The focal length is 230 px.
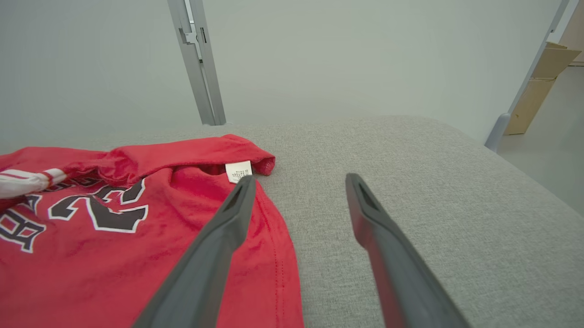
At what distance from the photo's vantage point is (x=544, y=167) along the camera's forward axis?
3.198 ft

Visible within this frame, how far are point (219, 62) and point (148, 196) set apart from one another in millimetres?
504

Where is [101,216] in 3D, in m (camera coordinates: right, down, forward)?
(-0.167, 0.047, 0.192)

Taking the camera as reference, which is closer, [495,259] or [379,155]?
[495,259]

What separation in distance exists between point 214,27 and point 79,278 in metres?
0.589

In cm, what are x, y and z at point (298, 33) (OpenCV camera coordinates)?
(1.8, -33.7, 58.4)

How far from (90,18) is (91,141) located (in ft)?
1.320

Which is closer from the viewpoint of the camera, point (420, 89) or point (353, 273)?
point (353, 273)

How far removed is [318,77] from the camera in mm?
649

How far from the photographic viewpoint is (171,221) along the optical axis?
0.664 feet

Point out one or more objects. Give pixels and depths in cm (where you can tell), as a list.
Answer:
- plain grey floor [556, 155]
- bare pale wall [342, 55]: 62.1 cm

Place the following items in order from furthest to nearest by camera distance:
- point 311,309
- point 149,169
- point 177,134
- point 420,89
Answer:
point 420,89
point 177,134
point 149,169
point 311,309

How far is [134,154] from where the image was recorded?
246 mm

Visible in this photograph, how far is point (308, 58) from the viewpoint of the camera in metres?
0.619

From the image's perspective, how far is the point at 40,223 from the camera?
181 millimetres

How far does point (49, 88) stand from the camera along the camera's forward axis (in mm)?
608

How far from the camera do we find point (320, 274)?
0.173 meters

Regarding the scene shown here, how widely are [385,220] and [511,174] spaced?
326 millimetres
